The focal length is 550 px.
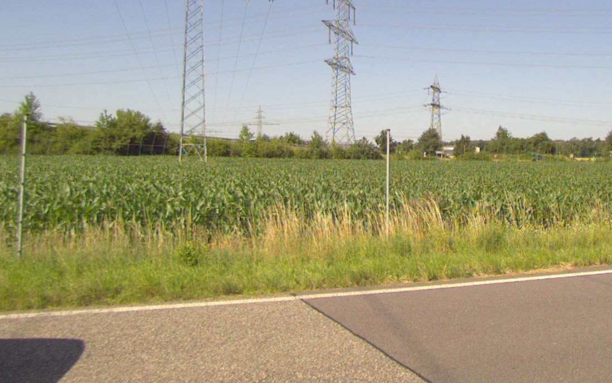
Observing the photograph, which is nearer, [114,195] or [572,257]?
[572,257]

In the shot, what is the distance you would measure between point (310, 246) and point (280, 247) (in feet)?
1.44

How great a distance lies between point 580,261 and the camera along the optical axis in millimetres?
7763

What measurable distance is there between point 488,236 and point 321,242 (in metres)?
2.79

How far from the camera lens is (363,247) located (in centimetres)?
789

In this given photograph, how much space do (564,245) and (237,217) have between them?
253 inches

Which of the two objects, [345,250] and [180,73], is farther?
[180,73]

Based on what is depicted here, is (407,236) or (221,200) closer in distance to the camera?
(407,236)

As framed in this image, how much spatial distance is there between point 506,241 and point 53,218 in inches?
370

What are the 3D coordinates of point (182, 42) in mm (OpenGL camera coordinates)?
(-15934, 18697, -72738)

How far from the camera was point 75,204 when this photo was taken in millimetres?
12324

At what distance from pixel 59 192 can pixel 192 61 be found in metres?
60.6

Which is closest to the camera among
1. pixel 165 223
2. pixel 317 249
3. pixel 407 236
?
pixel 317 249

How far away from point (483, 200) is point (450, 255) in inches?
211

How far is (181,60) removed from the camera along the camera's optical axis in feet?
239

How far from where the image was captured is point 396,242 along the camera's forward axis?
8.21 m

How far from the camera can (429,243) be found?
8789 mm

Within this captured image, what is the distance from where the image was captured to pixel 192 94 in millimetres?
73701

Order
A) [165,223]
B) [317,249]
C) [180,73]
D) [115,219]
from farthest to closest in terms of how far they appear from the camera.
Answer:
1. [180,73]
2. [115,219]
3. [165,223]
4. [317,249]

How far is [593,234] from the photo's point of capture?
9.54 m

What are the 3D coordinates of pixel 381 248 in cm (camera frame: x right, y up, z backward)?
(112, -80, -799)

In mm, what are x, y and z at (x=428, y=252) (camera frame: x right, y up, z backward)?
(1782, -854, -7860)

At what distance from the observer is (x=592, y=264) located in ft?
24.7
